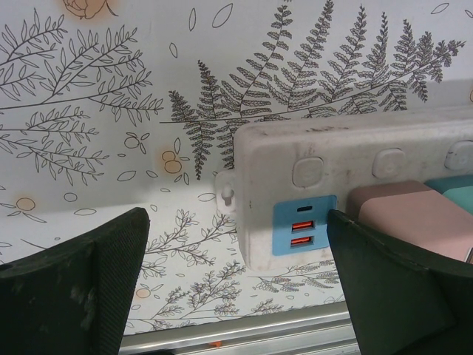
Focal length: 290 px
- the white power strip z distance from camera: 0.131 meters
